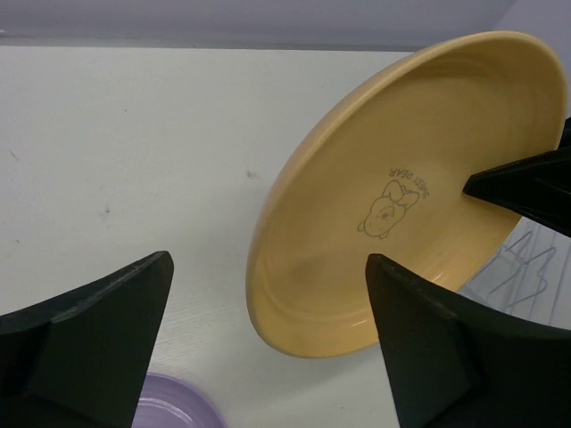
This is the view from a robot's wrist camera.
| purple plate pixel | [174, 406] |
